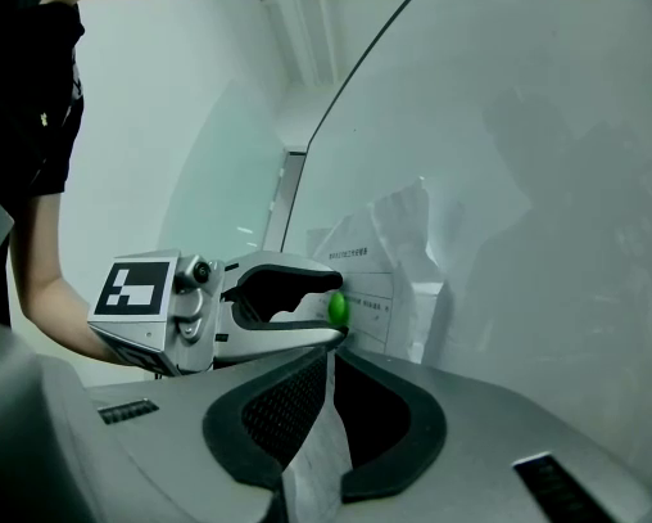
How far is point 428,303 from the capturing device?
8.7 cm

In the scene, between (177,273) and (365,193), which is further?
(365,193)

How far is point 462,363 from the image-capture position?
0.06 m

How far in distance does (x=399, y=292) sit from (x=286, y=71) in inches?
112.00

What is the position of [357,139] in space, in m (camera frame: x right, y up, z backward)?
(0.041, 0.162, -0.226)

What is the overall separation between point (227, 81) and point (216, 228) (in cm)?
110.2

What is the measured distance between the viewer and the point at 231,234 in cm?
126.5

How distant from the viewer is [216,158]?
1.03 meters

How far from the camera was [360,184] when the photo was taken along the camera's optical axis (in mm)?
191

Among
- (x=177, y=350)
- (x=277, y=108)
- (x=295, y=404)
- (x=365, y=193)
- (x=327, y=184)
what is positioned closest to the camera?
(x=295, y=404)

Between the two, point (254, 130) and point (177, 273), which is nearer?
point (177, 273)

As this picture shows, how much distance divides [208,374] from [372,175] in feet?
0.61

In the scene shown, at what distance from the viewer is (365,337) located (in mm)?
129

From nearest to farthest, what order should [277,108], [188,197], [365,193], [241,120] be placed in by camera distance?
[365,193], [188,197], [241,120], [277,108]

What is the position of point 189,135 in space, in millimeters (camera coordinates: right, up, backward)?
(-845, 748, -906)

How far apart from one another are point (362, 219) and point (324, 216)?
0.12m

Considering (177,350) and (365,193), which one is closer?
(177,350)

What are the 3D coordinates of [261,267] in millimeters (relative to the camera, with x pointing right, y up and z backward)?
(-57, -6, -167)

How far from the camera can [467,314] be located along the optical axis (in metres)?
0.07

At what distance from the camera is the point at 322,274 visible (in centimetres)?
15.6

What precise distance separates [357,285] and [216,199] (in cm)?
124.9

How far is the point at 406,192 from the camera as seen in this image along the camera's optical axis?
0.381ft

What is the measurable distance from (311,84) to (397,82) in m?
2.54
